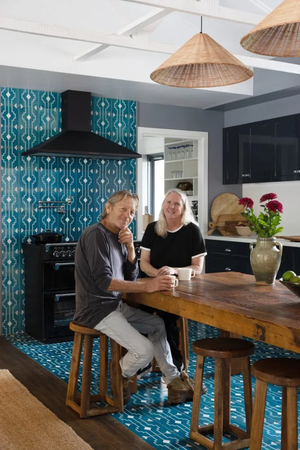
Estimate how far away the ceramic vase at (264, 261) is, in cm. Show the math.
Edges: (266, 237), (266, 285)
Real size ≈ 28.9 cm
Size in the image = 285 - 237 = 48 px
Focal length ≈ 530 px
Distance = focal length × real size / size in the image = 530 × 28.9 / 48 = 319.1 cm
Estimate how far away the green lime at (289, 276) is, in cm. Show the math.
Edges: (282, 280), (293, 271)
Real size ≈ 6.8 cm
Size in the image = √((293 - 282)² + (280 - 271)²) = 14 px
Distance = focal length × real size / size in the image = 530 × 6.8 / 14 = 257.4 cm
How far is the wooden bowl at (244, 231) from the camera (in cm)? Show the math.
Edges: (236, 230), (252, 231)
Real size ≈ 19.5 cm
Size in the image = √((252 - 236)² + (231 - 230)²) = 16 px
Distance = focal length × real size / size in the image = 530 × 19.5 / 16 = 645.9 cm
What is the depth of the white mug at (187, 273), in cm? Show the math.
Edges: (177, 274), (195, 274)
Real size ≈ 11.4 cm
Size in the image = 195 - 177 = 18 px
Distance = focal length × real size / size in the image = 530 × 11.4 / 18 = 335.7 cm
